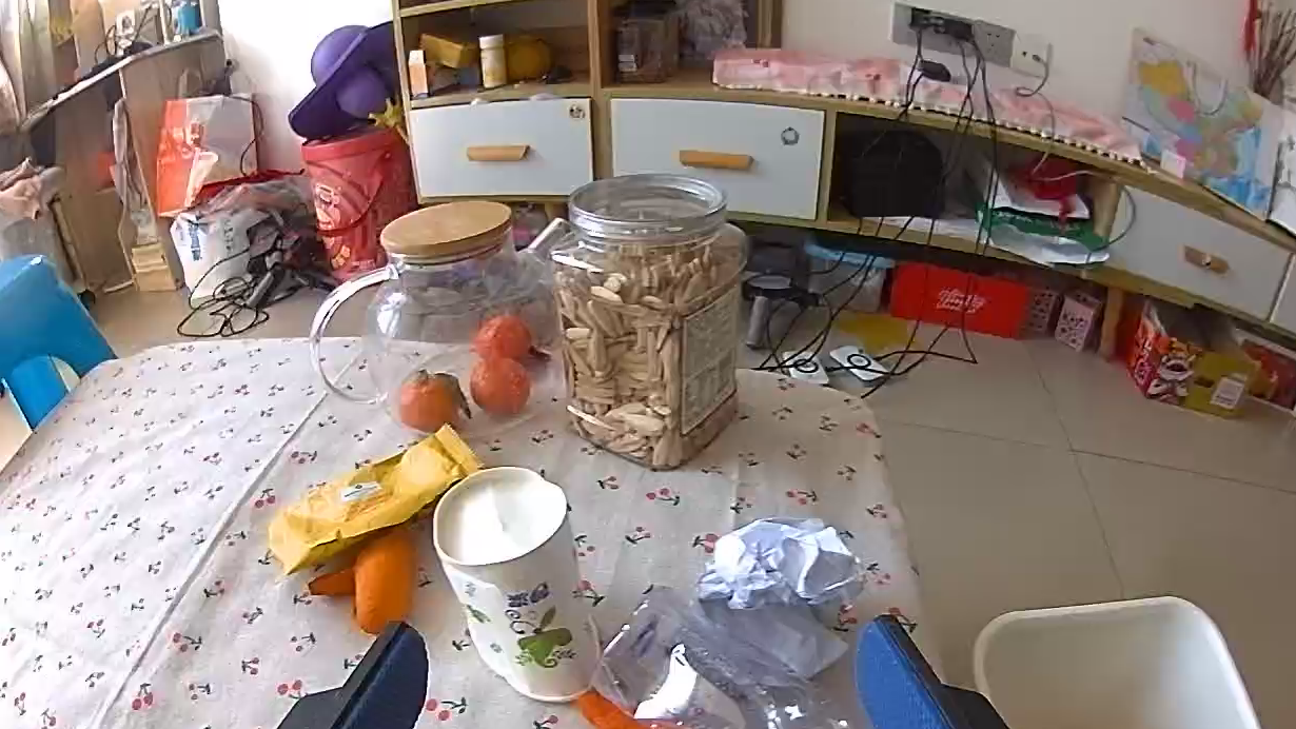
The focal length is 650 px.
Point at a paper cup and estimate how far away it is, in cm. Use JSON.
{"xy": [498, 527], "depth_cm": 24.2}
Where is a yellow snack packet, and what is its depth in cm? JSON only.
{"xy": [393, 489], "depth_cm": 34.8}
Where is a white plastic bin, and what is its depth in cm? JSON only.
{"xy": [1137, 688], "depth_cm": 37.0}
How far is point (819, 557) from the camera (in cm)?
22.5
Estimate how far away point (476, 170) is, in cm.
110.4
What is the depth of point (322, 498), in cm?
34.3
